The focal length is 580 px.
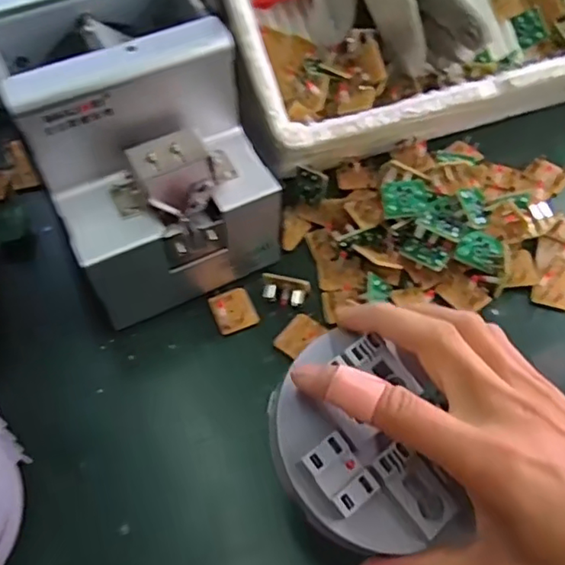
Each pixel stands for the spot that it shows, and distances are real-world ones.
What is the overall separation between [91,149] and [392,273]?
0.210 metres

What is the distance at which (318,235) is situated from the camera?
41.5 centimetres

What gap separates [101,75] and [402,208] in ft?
0.670

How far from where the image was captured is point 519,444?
0.221 meters

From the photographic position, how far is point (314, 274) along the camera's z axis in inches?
15.78

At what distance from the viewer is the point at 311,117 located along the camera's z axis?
1.415ft

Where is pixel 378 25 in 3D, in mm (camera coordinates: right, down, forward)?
(71, -189, 432)

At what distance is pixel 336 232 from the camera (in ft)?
1.332

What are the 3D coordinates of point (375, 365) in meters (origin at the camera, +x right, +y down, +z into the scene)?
(0.043, 0.038, 0.269)

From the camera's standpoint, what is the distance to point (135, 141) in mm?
368

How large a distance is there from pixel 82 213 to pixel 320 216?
170mm

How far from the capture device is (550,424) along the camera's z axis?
0.230 meters

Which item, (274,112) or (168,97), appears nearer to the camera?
(168,97)

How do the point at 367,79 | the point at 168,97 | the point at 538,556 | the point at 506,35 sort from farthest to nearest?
the point at 506,35, the point at 367,79, the point at 168,97, the point at 538,556

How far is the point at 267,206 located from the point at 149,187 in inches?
3.53

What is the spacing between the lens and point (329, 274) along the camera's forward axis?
0.404 metres

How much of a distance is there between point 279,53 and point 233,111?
120mm

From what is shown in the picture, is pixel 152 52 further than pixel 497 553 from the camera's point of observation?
Yes

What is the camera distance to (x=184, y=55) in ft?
1.060

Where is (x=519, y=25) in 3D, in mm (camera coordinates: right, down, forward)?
(198, -214, 489)

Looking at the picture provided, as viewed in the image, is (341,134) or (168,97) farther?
(341,134)

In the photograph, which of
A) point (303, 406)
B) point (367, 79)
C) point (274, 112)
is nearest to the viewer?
point (303, 406)

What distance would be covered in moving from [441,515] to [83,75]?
276mm
